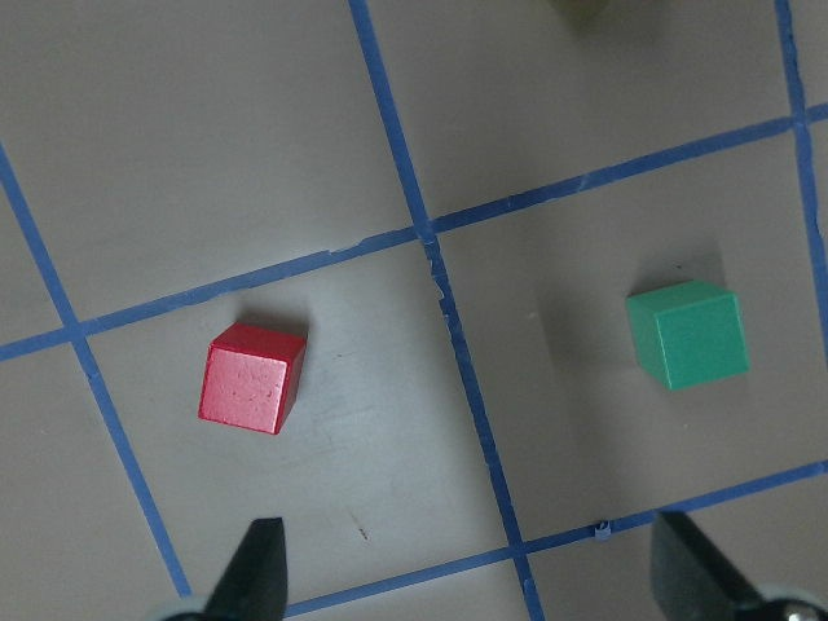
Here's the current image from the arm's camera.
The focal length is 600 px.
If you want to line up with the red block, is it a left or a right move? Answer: Left.
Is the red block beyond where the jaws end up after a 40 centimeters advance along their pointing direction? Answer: No.
